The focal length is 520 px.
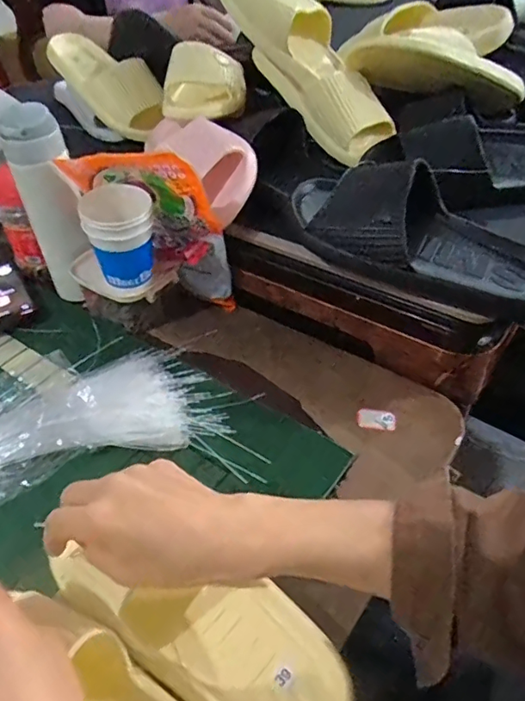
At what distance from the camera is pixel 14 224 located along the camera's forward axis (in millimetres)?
679

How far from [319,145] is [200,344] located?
286mm

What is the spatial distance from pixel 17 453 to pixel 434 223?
439 millimetres

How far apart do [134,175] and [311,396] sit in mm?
294

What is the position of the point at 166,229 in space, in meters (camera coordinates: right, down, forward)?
(-0.116, -0.146, 0.633)

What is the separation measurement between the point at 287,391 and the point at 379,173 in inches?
9.35

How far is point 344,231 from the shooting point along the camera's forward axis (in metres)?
0.497

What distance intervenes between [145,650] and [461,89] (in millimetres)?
720

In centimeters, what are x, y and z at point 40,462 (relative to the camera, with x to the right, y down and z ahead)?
(-20.1, 10.1, 47.1)

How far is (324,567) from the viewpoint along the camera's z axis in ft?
1.023

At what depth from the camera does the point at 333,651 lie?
344 mm

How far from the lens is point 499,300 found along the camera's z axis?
18.17 inches

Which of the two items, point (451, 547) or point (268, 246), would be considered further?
point (268, 246)

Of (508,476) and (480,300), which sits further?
(508,476)

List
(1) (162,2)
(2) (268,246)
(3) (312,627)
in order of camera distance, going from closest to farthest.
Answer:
1. (3) (312,627)
2. (2) (268,246)
3. (1) (162,2)

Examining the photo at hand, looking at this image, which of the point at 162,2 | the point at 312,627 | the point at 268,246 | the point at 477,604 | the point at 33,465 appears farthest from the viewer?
the point at 162,2

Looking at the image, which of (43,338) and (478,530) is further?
(43,338)

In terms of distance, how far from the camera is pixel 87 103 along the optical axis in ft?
2.540

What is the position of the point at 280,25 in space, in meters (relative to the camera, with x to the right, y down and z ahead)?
(0.020, -0.373, 0.601)

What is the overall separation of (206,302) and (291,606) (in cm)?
39.7

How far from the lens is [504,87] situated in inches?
26.52

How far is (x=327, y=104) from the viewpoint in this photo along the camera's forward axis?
0.640 meters

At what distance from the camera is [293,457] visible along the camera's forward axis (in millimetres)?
477
